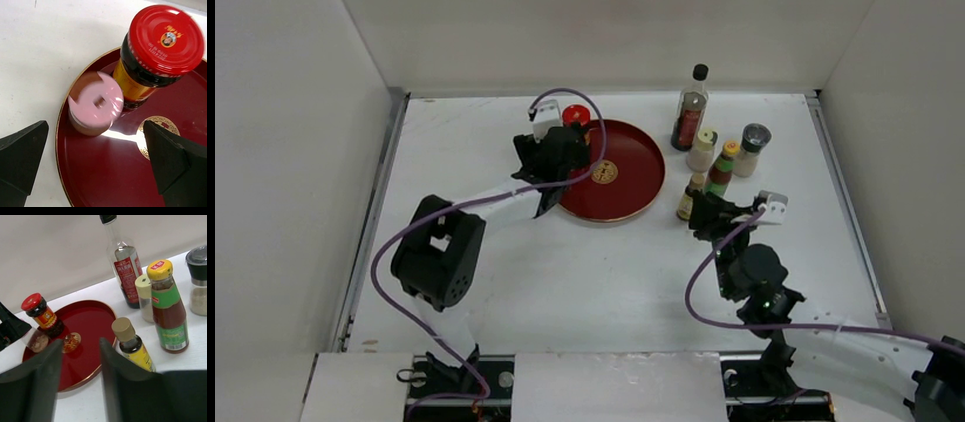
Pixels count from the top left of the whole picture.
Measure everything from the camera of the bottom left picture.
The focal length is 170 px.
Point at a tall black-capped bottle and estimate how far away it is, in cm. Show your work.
Position in the image: (122, 258)
Endpoints: (110, 264), (137, 255)
Span in the image = sqrt((137 - 110)^2 + (264 - 255)^2) = 28 px
True span ≈ 6.1 cm
Depth = focal length * true span / span in the image = 170 * 6.1 / 28 = 37.0 cm
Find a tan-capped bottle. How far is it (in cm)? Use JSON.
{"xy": [130, 338], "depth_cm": 24.4}
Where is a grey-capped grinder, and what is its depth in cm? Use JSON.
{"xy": [206, 279], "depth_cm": 30.0}
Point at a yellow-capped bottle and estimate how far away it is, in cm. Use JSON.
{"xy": [165, 305], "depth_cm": 25.4}
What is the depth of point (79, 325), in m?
0.52
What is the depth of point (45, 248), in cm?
59.0
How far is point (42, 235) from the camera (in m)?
0.56
